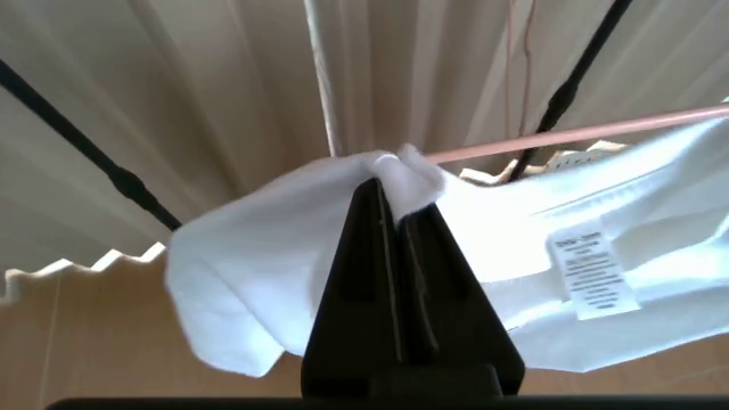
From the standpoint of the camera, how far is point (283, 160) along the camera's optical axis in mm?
1093

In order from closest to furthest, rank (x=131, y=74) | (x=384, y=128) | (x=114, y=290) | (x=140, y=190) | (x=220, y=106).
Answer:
(x=140, y=190) < (x=131, y=74) < (x=220, y=106) < (x=384, y=128) < (x=114, y=290)

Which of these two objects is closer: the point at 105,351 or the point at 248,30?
the point at 248,30

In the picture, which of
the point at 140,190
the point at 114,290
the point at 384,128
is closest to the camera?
the point at 140,190

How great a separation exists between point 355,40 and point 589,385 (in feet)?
4.05

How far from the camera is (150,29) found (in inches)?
25.56

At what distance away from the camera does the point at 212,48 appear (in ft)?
2.35

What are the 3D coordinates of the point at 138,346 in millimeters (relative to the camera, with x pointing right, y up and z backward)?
(-774, -497, -1275)

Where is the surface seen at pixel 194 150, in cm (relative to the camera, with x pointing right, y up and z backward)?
(-43.3, 13.4, -95.5)

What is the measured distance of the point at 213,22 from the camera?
67.6 cm

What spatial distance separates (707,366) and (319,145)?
1.40 m

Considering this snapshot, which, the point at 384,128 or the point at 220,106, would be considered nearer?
the point at 220,106

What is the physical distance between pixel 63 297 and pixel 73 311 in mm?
77

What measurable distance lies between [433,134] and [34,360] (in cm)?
155.4

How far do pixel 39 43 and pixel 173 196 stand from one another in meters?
0.54

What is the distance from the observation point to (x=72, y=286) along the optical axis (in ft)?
4.57

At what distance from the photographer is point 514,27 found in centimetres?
84.1

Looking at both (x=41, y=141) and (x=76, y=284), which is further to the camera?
(x=76, y=284)

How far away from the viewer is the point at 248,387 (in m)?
1.20

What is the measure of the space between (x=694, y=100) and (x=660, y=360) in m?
0.93

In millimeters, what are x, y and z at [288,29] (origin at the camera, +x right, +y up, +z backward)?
(-143, 336, -718)

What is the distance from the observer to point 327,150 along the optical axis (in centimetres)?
106.1

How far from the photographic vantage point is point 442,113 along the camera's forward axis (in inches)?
43.76
